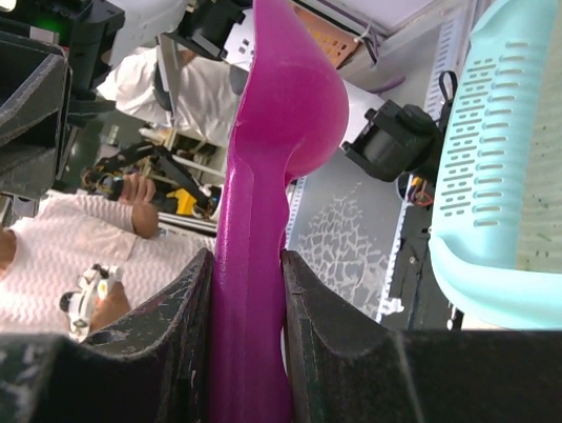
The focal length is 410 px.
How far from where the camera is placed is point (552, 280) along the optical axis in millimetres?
262

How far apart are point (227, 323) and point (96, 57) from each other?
26.8 cm

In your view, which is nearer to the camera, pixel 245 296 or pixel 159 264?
pixel 245 296

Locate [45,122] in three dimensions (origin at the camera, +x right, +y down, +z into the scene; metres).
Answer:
(-0.091, -0.034, 0.154)

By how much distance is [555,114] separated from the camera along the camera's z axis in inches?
17.12

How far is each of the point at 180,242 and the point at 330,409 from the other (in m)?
1.318

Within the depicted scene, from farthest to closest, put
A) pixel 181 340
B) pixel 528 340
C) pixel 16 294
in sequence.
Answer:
1. pixel 16 294
2. pixel 181 340
3. pixel 528 340

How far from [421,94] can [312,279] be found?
2.019ft

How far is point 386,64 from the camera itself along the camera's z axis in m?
0.771

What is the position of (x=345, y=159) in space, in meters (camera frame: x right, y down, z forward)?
(0.123, -0.100, 0.799)

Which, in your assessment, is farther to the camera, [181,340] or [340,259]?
[340,259]

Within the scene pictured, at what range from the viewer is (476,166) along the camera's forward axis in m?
0.378

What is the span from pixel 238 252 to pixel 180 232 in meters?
1.266

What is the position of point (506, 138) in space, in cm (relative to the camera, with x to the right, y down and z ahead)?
(19.9, -6.4, 36.6)

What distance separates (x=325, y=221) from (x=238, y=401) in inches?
27.52

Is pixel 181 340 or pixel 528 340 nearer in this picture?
pixel 528 340

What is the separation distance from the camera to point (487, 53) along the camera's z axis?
40.1cm

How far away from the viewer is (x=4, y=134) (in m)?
0.107

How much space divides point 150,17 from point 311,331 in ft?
1.243

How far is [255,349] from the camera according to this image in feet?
0.357

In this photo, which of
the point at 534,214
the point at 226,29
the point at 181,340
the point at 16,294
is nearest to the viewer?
the point at 181,340

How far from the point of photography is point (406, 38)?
0.735m

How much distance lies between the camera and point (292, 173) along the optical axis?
0.155 metres
